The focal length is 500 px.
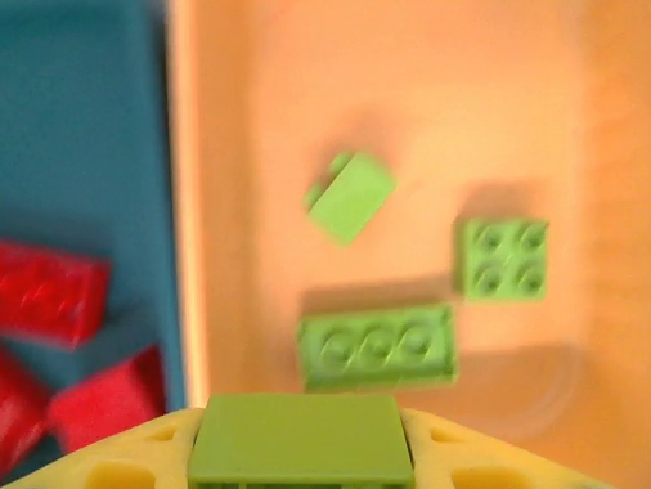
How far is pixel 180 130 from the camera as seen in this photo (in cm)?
15.6

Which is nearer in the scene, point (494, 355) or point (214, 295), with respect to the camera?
point (214, 295)

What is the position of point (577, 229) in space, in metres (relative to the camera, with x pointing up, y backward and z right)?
(0.006, -0.211, 0.104)

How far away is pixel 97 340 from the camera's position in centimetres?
22.4

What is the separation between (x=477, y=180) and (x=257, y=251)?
9.8cm

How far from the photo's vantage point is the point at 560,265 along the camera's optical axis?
21.4 centimetres

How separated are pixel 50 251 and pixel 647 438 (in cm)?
24.7

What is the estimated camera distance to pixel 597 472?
7.08 inches

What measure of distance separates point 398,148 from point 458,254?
0.05 m

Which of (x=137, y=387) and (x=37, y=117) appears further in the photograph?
(x=37, y=117)

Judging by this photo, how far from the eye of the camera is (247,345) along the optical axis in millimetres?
213

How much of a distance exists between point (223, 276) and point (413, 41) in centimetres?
12.5

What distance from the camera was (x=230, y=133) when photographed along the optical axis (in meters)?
0.20

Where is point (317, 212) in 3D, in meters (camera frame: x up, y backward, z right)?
(0.012, -0.187, -0.003)

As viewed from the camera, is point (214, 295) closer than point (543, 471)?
No

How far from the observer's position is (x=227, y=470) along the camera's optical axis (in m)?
0.07

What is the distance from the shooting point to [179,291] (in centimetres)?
15.9
